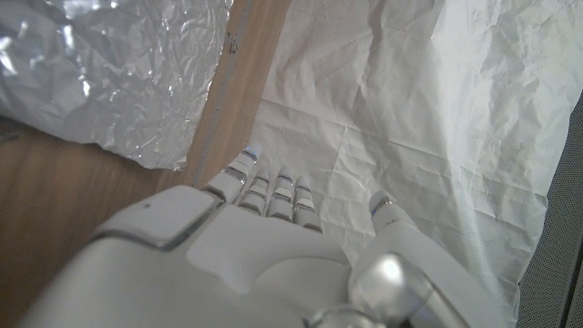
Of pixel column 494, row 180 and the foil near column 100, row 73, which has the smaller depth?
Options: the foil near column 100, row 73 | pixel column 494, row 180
the foil near column 100, row 73
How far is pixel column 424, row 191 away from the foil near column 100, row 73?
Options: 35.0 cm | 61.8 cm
61.8 cm
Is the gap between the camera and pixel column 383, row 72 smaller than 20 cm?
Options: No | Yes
No
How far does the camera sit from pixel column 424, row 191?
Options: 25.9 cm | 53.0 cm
53.0 cm
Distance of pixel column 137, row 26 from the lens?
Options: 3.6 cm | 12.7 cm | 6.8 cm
12.7 cm
